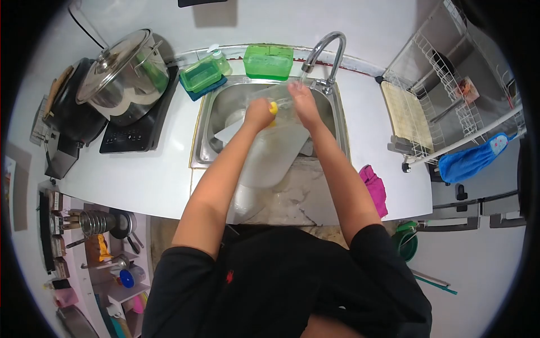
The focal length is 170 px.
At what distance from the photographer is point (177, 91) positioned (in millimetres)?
512

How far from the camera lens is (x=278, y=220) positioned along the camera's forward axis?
0.438 m

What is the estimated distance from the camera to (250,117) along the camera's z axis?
0.383m

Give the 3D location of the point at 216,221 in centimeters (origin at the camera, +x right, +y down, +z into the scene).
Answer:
(-8.4, 6.9, 26.7)

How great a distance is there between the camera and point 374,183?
16.81 inches

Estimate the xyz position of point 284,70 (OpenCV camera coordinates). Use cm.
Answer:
(5.6, -36.6, 49.9)

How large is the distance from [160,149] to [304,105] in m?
0.441

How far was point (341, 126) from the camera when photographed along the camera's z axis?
19.56 inches

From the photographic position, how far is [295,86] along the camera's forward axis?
1.169 ft

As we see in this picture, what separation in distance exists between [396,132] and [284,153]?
1.467ft

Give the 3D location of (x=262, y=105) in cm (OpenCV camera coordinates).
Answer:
(-1.4, -18.3, 40.4)

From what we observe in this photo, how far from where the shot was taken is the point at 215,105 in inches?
20.75

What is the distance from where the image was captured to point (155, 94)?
0.421 metres

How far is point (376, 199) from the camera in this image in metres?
0.421
